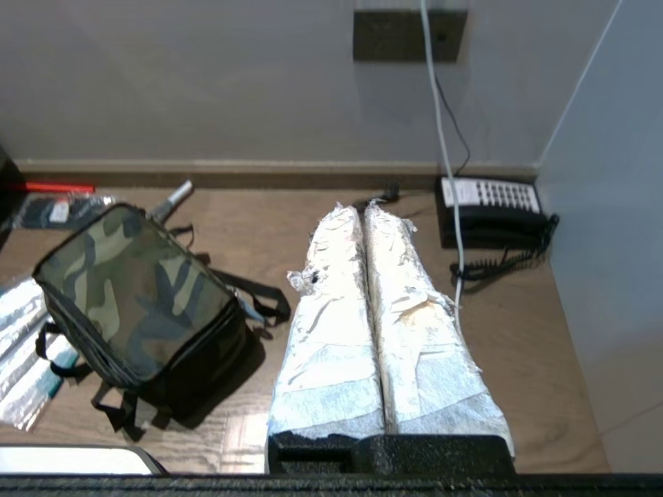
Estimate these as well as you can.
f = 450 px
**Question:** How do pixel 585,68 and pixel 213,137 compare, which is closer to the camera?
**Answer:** pixel 585,68

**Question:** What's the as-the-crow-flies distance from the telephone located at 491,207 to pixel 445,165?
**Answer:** 14.0 cm

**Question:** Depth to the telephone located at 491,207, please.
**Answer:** 90.5 cm

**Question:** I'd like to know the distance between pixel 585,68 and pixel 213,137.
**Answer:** 71.3 cm

